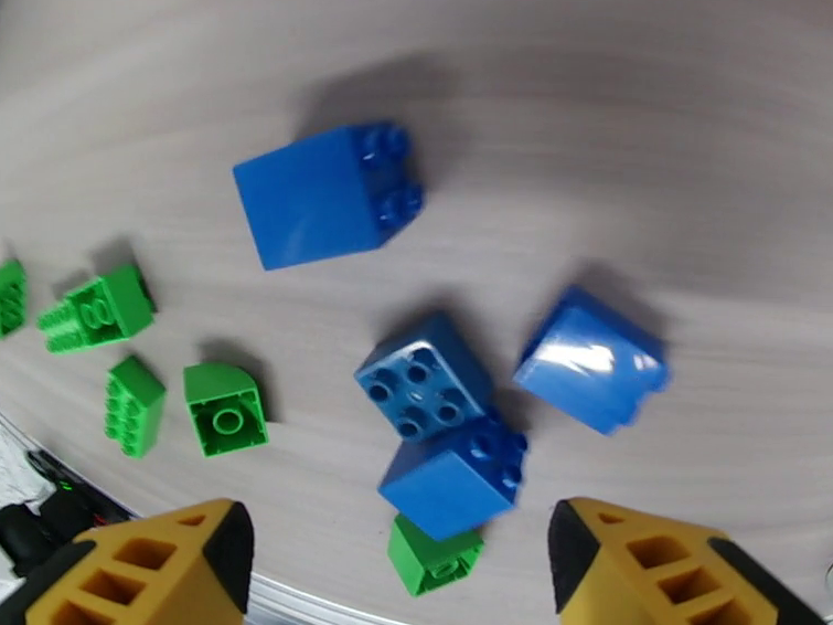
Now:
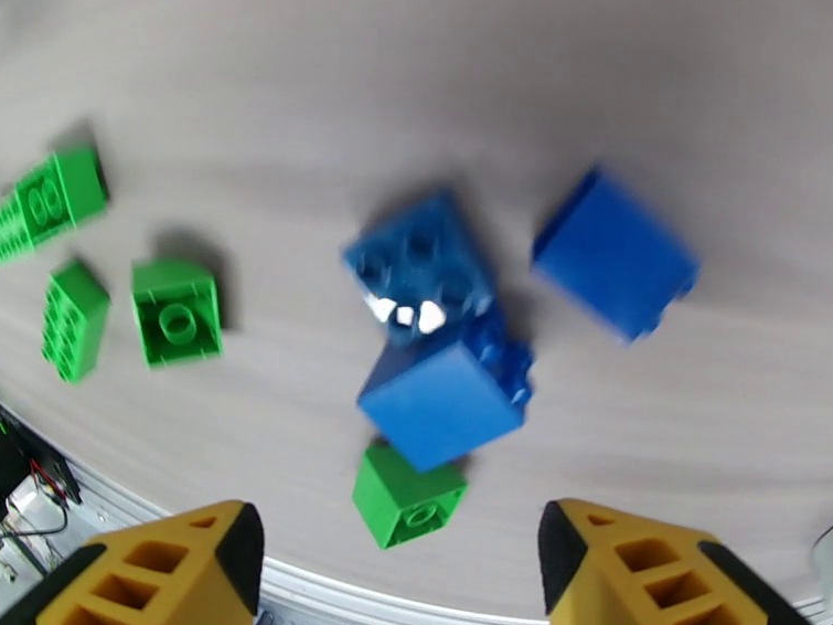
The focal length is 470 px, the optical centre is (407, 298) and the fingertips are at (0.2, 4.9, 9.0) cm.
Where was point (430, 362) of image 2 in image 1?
[433, 462]
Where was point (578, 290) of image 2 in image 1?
[558, 395]
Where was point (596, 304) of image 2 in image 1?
[574, 405]
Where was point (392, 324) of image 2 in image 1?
[401, 430]
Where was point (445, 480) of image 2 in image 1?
[464, 541]
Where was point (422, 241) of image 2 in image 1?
[417, 368]
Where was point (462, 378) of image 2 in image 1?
[459, 473]
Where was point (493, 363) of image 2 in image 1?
[486, 460]
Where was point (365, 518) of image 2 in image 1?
[398, 571]
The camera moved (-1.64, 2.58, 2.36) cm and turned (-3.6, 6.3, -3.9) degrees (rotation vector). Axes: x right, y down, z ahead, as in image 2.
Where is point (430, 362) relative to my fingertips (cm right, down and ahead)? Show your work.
Same point in image 1: (433, 462)
Lens distortion: too large to triangulate
Depth by eye ≈ 11.7 cm
Right of the camera = (x - centre x) * depth / focal length = (430 - 407) * 11.7 / 470 = 0.6 cm
Down from the camera = (y - centre y) * depth / focal length = (362 - 298) * 11.7 / 470 = 1.6 cm
Offset = (right, down, depth) - fingertips = (0.6, 1.6, 11.7) - (0.2, 4.9, 9.0) = (0.4, -3.3, 2.7) cm
If I closed now, would that point be between the fingertips? no
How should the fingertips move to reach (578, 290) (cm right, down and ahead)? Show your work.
Same point in image 1: (558, 395)
Lens distortion: small
Without the rotation = (558, 395) rotated by (3.6, -6.3, 3.9) degrees = (496, 370)
Parallax in x = 496 - 578 = -82 px
Pixels from centre = 496 - 407 = 89 px
Depth = (focal length * move right - pixels from centre * move ahead) / parallax = (470 * (-1.64) - 89 * 2.36) / (-82) = (-770.8 - 210.04) / (-82) = -980.84 / (-82) = 12.0 cm
Right of the camera ≈ 4.6 cm
Down from the camera ≈ -0.2 cm
Offset = (right, down, depth) - fingertips = (4.6, -0.2, 12.0) - (0.2, 4.9, 9.0) = (4.4, -5.1, 3.0) cm
If I closed now, would that point be between the fingertips? no
